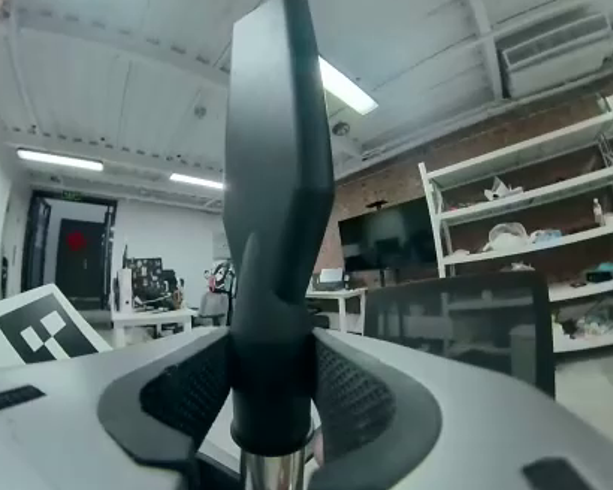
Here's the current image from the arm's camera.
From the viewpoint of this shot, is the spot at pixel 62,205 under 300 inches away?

Yes.

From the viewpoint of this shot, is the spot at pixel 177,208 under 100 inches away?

No.

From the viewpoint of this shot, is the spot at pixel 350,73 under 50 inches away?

No.

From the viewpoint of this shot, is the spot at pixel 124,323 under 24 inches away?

No.

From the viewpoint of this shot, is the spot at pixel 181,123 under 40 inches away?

No.

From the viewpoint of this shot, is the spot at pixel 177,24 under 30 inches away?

No.

